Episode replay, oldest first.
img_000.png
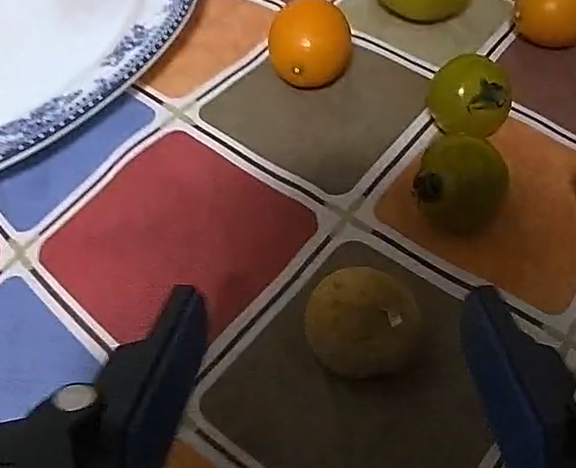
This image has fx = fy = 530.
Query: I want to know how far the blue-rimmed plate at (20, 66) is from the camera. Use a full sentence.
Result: The distance from the camera to the blue-rimmed plate at (20, 66) is 21.6 cm.
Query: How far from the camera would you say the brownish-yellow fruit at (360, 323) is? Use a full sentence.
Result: The range from the camera to the brownish-yellow fruit at (360, 323) is 12.1 cm.
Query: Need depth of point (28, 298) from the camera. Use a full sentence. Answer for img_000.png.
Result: Point (28, 298) is at a depth of 15.4 cm.
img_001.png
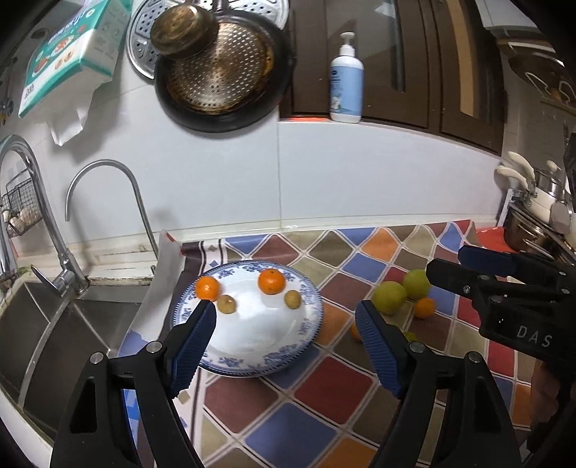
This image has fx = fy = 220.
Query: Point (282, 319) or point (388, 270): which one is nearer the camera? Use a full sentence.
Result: Comparing point (282, 319) with point (388, 270), the nearer to the camera is point (282, 319).
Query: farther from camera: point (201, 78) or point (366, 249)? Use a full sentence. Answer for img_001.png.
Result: Between point (201, 78) and point (366, 249), the one lying at greater depth is point (366, 249).
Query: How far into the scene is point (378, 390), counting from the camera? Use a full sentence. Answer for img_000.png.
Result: Point (378, 390) has a depth from the camera of 13.3 cm.
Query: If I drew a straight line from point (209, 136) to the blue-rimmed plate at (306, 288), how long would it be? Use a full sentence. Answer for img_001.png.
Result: The real-world distance between point (209, 136) and the blue-rimmed plate at (306, 288) is approximately 29.8 cm.
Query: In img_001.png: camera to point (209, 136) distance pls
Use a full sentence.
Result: Looking through the camera, point (209, 136) is about 32.8 cm away.
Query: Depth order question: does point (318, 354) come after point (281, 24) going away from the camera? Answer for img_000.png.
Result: nope
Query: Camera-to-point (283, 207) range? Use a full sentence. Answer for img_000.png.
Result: The picture puts point (283, 207) at a depth of 16.7 cm.
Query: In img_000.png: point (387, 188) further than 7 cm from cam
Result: yep
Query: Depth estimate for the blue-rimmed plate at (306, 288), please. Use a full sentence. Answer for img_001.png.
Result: The depth at the blue-rimmed plate at (306, 288) is 33.6 cm.
